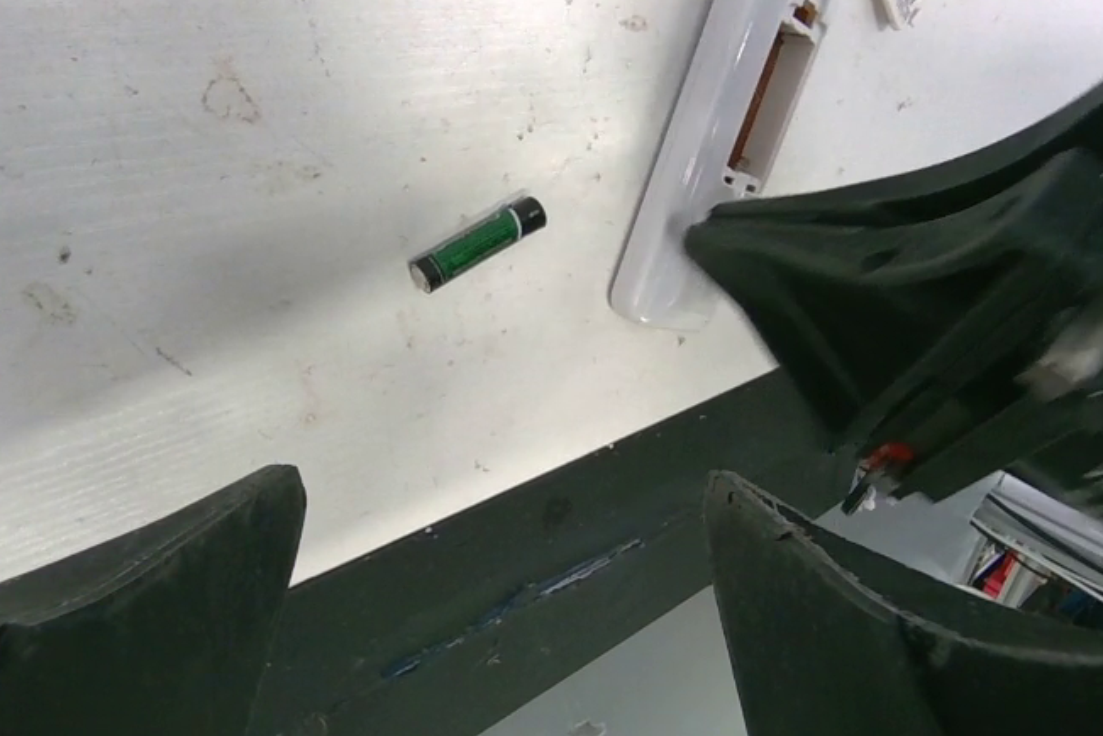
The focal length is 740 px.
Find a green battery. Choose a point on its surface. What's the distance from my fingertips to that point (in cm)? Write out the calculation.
Where the fingertips would meet: at (501, 481), depth ≈ 14.9 cm
Green battery: at (517, 219), depth ≈ 21.4 cm
Forward = object depth − fingertip depth = 21.4 − 14.9 = 6.5 cm
Right of the fingertips ≈ 0.3 cm
Down from the fingertips ≈ -6.9 cm
Straight-line distance = √(forward² + right² + down²) = √(6.5² + 0.3² + (-6.9)²) = 9.5 cm
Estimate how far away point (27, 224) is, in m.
0.149
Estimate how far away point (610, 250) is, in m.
0.254
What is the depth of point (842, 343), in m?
0.196
